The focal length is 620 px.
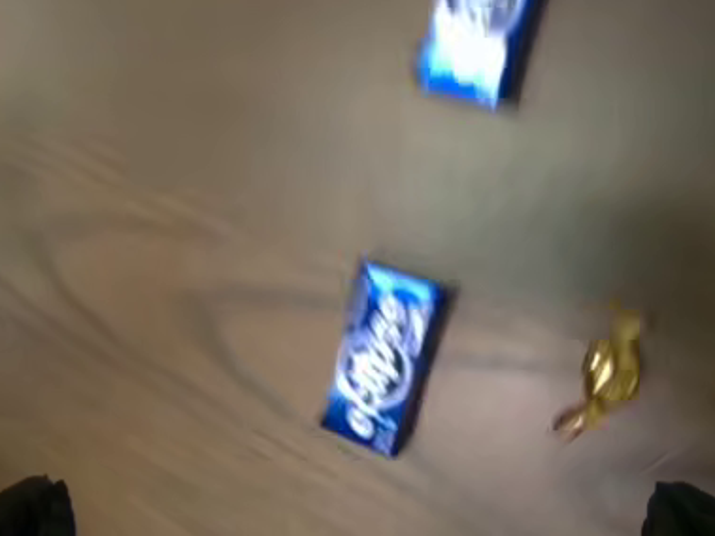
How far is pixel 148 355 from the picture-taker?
0.321m

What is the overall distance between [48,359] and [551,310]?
273 mm

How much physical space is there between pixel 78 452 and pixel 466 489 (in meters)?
0.220

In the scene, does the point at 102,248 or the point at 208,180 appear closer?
the point at 208,180

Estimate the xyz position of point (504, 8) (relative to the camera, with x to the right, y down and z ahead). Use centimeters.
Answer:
(5.2, -9.2, 22.1)

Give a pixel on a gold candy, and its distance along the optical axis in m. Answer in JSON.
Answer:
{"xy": [608, 372], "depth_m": 0.232}

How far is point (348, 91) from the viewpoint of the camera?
0.272 m

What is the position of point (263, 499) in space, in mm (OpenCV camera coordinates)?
(-47, 115, 302)

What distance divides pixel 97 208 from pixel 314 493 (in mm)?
184

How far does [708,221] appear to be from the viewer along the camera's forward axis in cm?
22.5

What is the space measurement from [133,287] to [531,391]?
8.05 inches

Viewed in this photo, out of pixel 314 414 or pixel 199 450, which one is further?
pixel 199 450

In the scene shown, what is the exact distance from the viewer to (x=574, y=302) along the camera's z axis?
24.4cm

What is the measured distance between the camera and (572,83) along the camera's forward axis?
0.238m

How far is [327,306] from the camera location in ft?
0.928

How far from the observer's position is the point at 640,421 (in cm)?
23.7

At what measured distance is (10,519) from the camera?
81 mm

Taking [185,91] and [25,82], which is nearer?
[185,91]
